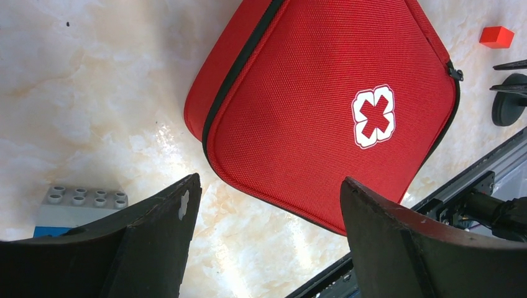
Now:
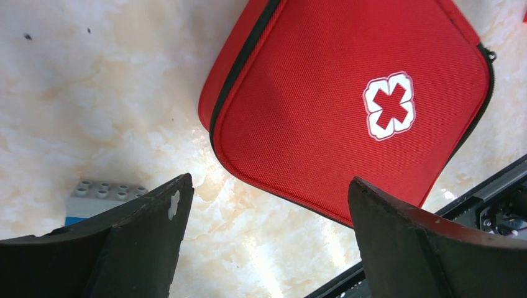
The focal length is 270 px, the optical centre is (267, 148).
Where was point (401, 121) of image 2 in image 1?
[383, 131]
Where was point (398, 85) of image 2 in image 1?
[381, 97]
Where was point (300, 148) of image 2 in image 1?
[292, 155]
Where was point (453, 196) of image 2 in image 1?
[418, 199]
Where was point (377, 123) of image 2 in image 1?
[362, 132]
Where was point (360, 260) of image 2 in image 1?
[335, 261]
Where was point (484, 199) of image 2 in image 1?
[443, 201]
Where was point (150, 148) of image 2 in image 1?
[131, 152]
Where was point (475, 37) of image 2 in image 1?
[445, 55]
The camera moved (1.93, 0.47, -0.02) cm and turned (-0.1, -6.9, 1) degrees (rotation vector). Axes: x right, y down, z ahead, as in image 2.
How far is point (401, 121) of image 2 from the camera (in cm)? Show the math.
In image 1: (383, 131)
Lens distortion: small
Without the rotation = (383, 131) rotated by (0.1, 6.9, -1) degrees = (423, 127)
Disparity in x = 423 - 401 = 22 px
Pixels from centre = 423 - 267 = 156 px
Depth = (focal length * move right - pixels from centre * move ahead) / disparity = (270 * 1.93 - 156 * (-0.02)) / 22 = (521.1 - (-3.12)) / 22 = 524.22 / 22 = 23.8 cm
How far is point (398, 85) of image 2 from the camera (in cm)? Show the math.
In image 1: (381, 97)
Lens distortion: small
Without the rotation = (381, 97) rotated by (0.1, 6.9, -1) degrees = (421, 91)
Disparity in x = 421 - 398 = 23 px
Pixels from centre = 421 - 267 = 154 px
Depth = (focal length * move right - pixels from centre * move ahead) / disparity = (270 * 1.93 - 154 * (-0.02)) / 23 = (521.1 - (-3.08)) / 23 = 524.18 / 23 = 22.8 cm
